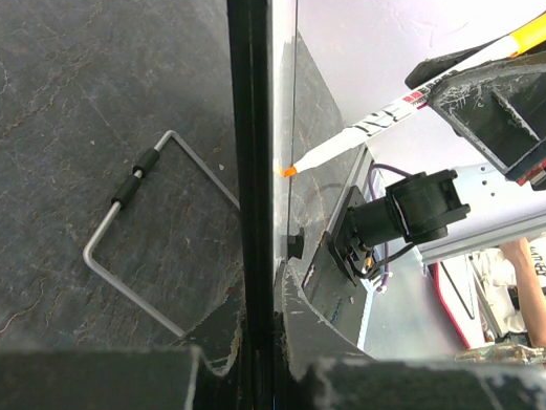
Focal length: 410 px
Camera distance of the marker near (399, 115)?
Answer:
Its depth is about 19.8 centimeters.
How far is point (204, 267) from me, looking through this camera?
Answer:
That's 31.8 centimeters.
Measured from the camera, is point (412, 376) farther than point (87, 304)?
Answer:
No.
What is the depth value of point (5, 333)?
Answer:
About 18.6 centimeters.
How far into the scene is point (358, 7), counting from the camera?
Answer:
Its depth is about 73.6 centimeters.
